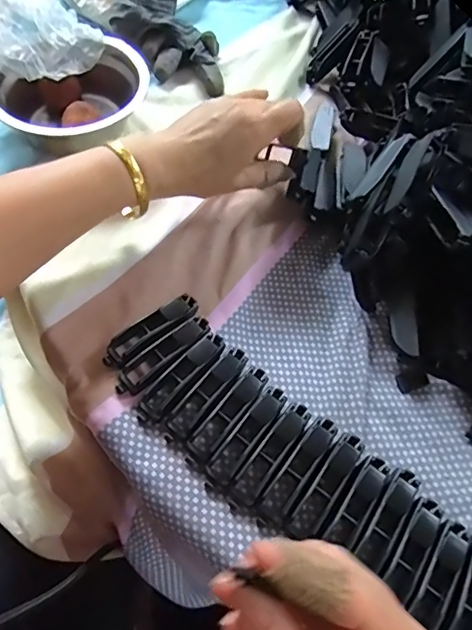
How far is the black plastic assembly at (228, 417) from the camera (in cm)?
31.6
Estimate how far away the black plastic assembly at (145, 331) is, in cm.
33.8
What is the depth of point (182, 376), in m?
0.32
